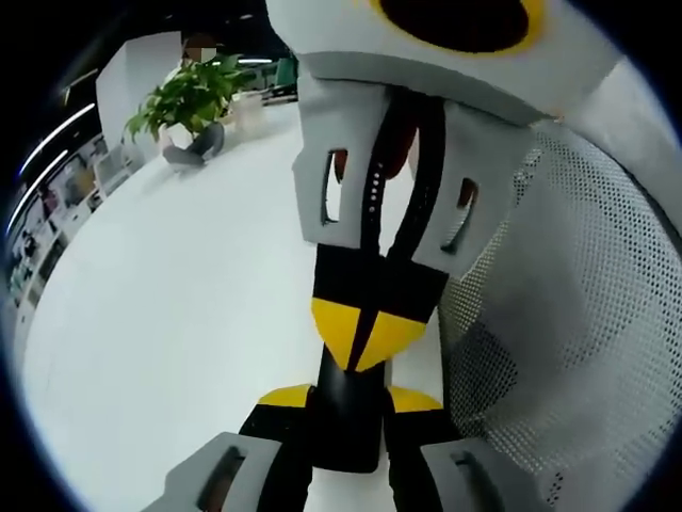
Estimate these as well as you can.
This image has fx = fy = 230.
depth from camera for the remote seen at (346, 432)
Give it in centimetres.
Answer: Somewhere near 9.2 centimetres.
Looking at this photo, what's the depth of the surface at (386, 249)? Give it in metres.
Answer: Maybe 0.202 metres.
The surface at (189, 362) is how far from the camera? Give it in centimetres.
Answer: The surface at (189, 362) sits about 13.1 centimetres away.
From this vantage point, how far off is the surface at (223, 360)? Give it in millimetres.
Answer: The depth is 136 millimetres.
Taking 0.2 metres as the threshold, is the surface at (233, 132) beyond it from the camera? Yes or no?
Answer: Yes.
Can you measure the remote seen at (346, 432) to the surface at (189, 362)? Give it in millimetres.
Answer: I'd say 130 millimetres.
